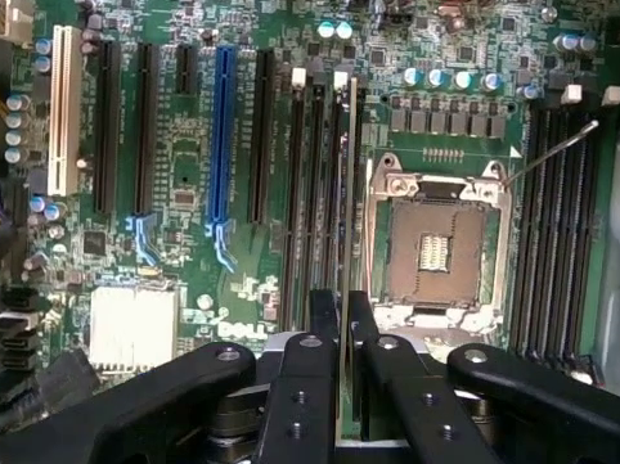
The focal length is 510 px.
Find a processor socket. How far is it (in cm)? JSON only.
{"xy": [440, 247], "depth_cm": 26.9}
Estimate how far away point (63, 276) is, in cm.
27.5
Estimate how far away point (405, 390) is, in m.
0.088
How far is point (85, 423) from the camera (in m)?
0.079
